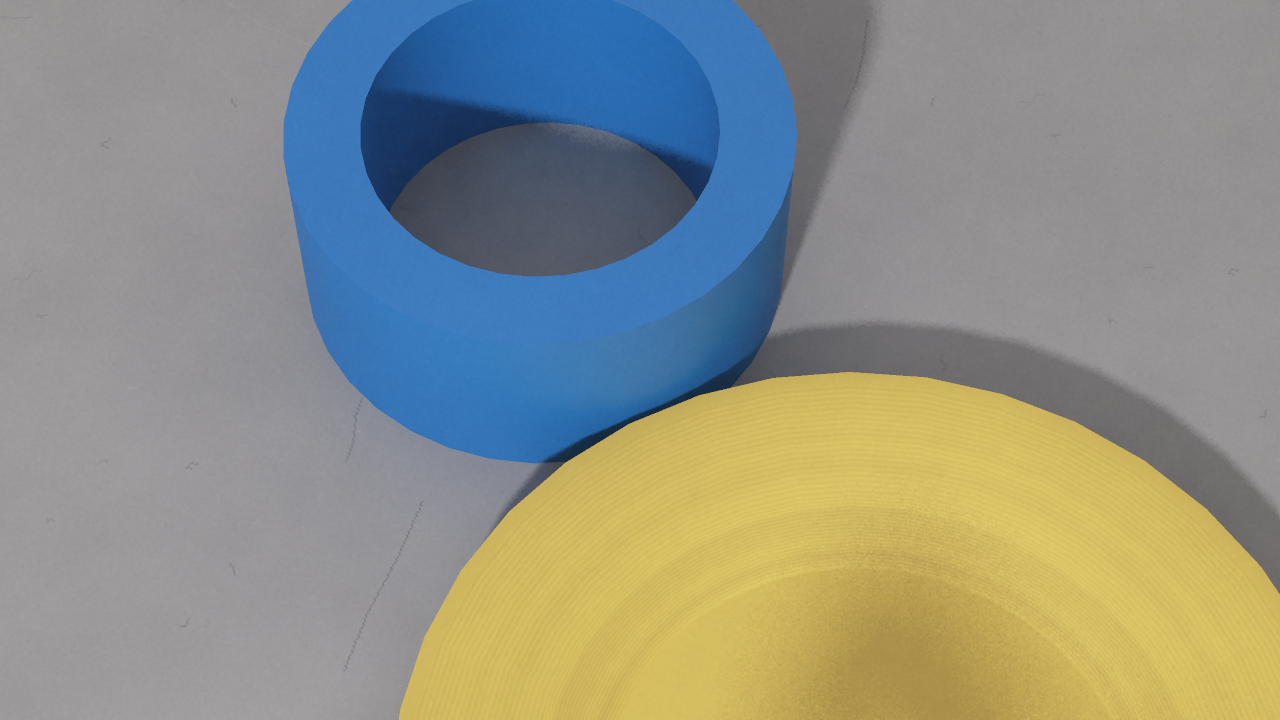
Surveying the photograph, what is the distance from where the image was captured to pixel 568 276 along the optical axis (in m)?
0.522

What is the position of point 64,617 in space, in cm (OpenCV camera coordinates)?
(-12.0, 5.4, 53.3)

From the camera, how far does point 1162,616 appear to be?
0.523m

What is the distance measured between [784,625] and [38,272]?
7.41 inches

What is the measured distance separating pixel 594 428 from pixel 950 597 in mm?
83

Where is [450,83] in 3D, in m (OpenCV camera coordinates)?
(-0.043, -0.062, 0.579)

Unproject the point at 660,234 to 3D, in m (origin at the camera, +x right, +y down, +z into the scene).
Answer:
(0.005, -0.029, 0.586)

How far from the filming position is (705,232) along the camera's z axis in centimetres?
52.8

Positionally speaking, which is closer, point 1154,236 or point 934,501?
point 934,501

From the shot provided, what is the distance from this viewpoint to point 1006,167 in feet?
1.959

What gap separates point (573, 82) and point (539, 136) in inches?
0.72

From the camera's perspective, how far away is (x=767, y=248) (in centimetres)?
53.5

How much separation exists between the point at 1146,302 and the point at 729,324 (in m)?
0.103

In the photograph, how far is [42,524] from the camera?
1.787 feet

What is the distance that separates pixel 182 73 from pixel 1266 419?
263 millimetres

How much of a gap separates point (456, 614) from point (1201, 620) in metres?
0.151

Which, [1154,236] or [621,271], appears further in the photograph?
[1154,236]

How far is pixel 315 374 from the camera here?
1.854ft

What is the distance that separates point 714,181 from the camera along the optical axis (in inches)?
21.06

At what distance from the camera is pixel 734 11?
559 millimetres
